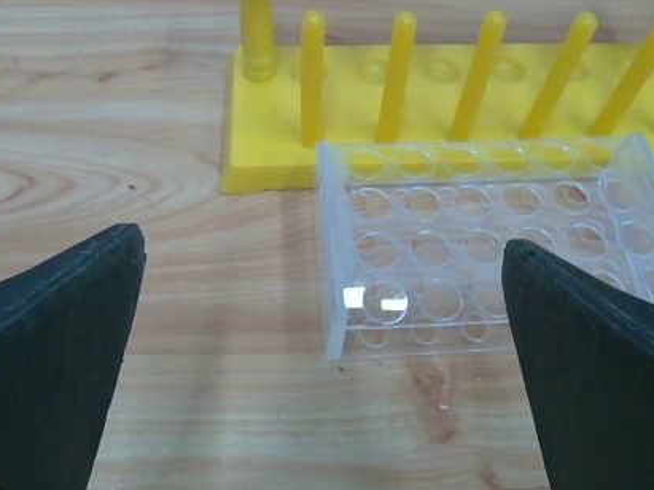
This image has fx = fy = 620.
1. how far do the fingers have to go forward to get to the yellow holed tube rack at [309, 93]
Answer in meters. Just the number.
0.095
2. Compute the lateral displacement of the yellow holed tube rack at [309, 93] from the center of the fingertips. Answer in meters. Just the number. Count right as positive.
-0.007
